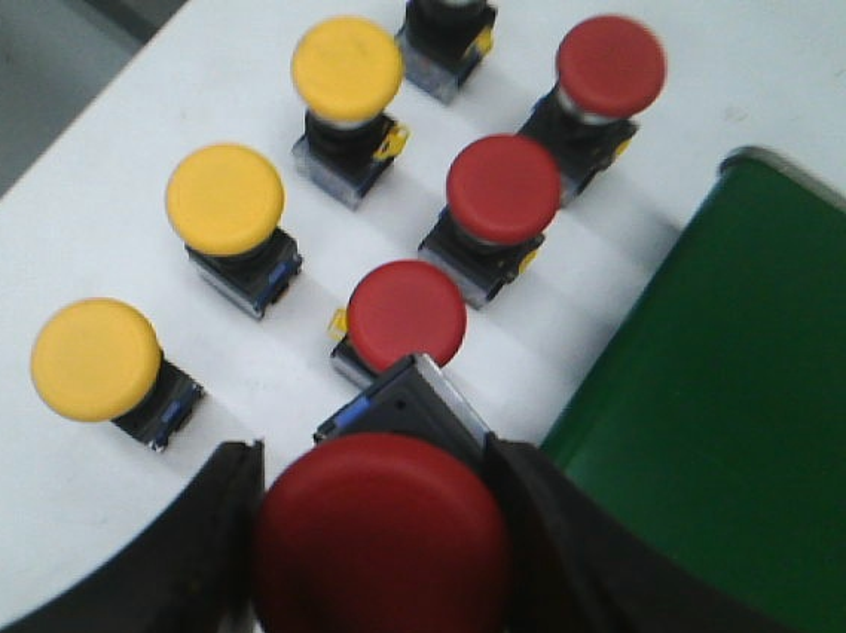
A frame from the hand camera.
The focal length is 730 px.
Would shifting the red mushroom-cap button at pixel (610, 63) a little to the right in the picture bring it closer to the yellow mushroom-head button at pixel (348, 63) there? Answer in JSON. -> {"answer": "no"}
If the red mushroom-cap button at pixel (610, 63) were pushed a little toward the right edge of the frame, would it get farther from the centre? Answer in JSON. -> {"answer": "yes"}
